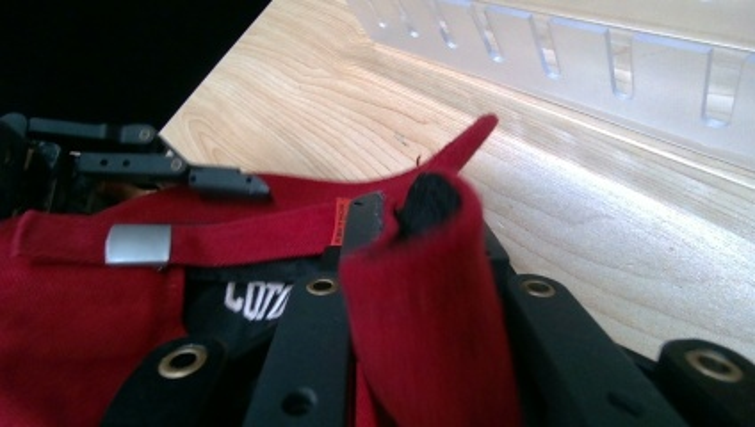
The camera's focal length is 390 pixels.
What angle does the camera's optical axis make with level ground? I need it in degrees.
approximately 52 deg
